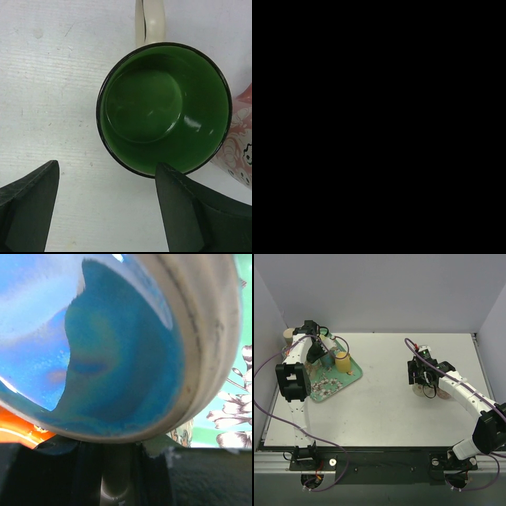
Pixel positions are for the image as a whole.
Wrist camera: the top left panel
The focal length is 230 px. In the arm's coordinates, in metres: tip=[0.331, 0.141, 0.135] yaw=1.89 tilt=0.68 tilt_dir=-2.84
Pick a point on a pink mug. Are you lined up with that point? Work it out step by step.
Pink mug: at (243, 148)
Going straight down, the gripper lands at: (107, 157)
Gap right in the picture ≈ 0.112 m
Gap up in the picture ≈ 0.004 m
Picture right, in the arm's axes = (cos(yaw), sin(yaw)) = (cos(1.89), sin(1.89)) = (-0.314, 0.949)
Picture up, in the arm's axes = (-sin(yaw), cos(yaw)) = (-0.949, -0.314)
Move = gap right × picture right + gap up × picture up = 0.112 × (-0.314, 0.949) + 0.004 × (-0.949, -0.314) = (-0.039, 0.105) m
Target = tip + move = (0.331, 0.141) + (-0.039, 0.105) = (0.292, 0.246) m
Length of the move = √((-0.039)² + 0.105²) = 0.112 m
Lined up (within 0.02 m)? 0.112 ≥ 0.02, so no
